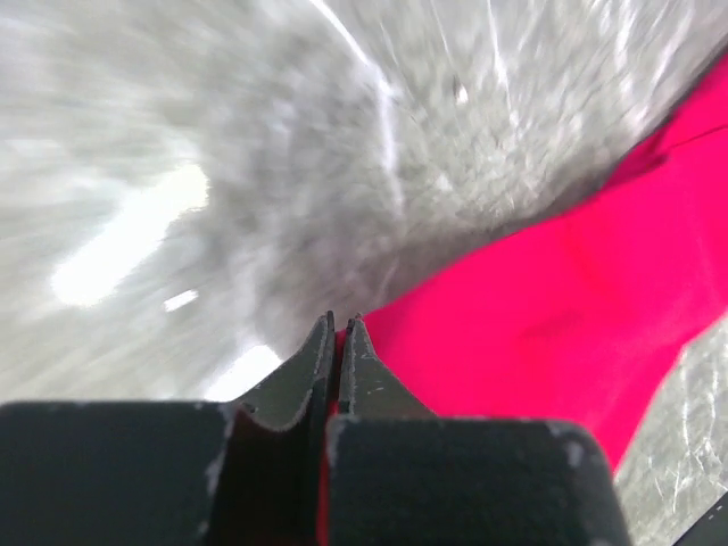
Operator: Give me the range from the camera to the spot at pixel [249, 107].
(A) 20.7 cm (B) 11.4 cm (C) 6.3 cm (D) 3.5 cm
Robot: A
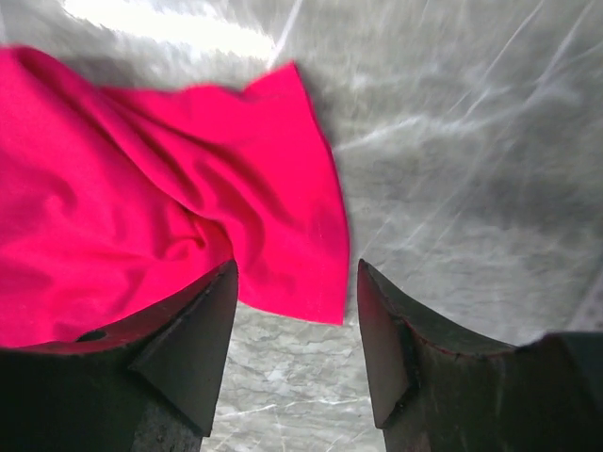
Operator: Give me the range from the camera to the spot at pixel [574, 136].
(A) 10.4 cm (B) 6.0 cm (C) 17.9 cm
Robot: C
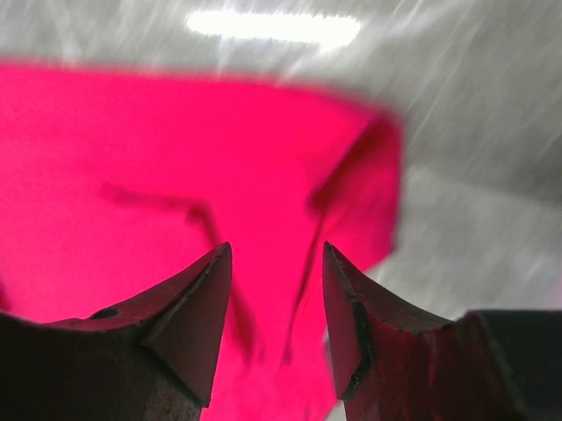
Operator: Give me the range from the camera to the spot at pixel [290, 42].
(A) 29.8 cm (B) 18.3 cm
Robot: B
